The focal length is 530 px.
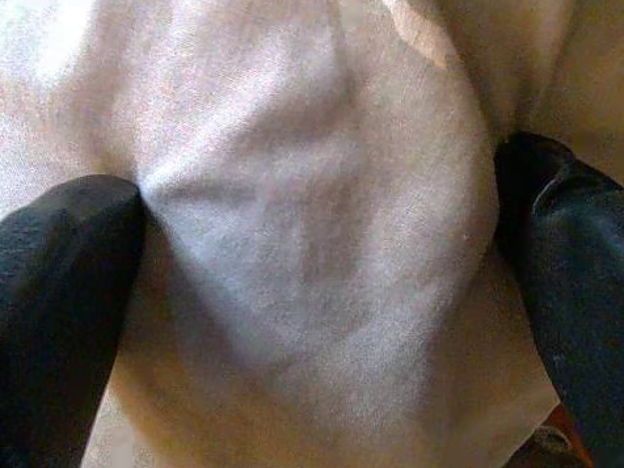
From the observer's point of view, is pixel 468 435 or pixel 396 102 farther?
pixel 468 435

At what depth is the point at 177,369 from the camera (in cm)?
9.3

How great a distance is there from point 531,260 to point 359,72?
3.9 cm

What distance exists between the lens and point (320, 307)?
8.4 centimetres

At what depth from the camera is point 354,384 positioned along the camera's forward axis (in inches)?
3.39

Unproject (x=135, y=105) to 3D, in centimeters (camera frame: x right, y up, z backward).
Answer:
(-2.8, 2.0, -8.4)

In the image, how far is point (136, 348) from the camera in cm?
9.1

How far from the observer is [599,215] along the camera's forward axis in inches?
2.67

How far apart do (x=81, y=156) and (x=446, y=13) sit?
0.064 meters

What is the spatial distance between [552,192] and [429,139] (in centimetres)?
1.9

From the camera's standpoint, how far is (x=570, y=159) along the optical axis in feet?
0.256

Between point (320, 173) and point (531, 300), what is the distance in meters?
0.039

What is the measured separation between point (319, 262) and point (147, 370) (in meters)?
0.037

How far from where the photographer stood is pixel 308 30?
0.073 metres

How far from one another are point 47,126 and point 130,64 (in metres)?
0.019

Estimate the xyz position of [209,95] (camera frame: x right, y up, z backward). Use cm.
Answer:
(-1.5, 2.1, -7.9)

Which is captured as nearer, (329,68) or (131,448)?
(329,68)

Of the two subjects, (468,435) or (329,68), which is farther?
(468,435)

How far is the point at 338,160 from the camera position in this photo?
0.256 ft

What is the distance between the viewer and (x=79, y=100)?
86 mm

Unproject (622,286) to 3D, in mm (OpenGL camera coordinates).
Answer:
(38, -6, -63)
